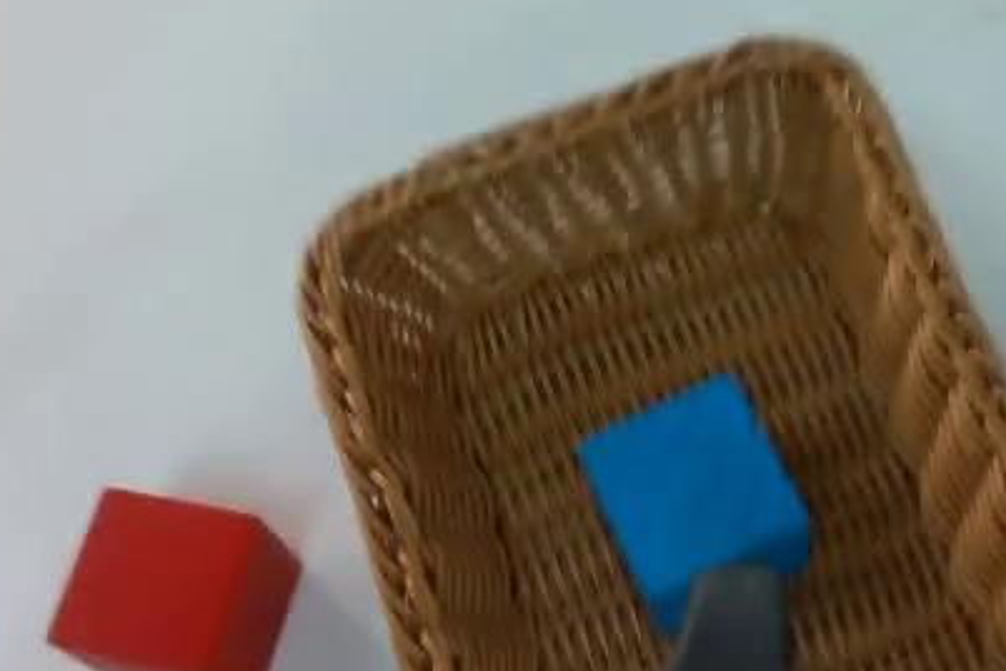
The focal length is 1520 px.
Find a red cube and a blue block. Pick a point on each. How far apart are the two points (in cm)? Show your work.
Red cube: at (178, 589), depth ≈ 43.6 cm
Blue block: at (696, 494), depth ≈ 41.8 cm
Difference across the image ≈ 15.0 cm
Depth difference = 43.6 - 41.8 = 1.8 cm
Total distance = √(difference across the image² + depth difference²) = √(15.0² + 1.8²) = 15.1 cm
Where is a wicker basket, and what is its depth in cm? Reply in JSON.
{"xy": [706, 219], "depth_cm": 51.7}
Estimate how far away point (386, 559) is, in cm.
42.3
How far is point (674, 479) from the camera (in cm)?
42.0
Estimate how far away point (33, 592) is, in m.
0.488
